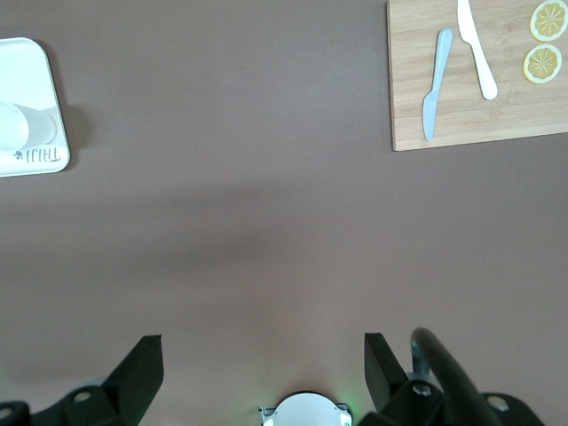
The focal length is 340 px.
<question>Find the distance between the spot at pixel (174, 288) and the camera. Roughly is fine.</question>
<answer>Its depth is about 67cm.</answer>
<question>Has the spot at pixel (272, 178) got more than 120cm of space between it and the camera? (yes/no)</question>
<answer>no</answer>
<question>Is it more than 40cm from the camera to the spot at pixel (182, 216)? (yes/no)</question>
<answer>yes</answer>
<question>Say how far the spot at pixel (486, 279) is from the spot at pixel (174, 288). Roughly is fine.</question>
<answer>Approximately 61cm.</answer>
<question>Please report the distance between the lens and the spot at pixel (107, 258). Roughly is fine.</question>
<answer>About 66cm.</answer>
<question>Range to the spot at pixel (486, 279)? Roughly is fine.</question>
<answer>Looks like 66cm.</answer>
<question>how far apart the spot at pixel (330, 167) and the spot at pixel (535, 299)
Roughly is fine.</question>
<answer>Best guess: 48cm.</answer>
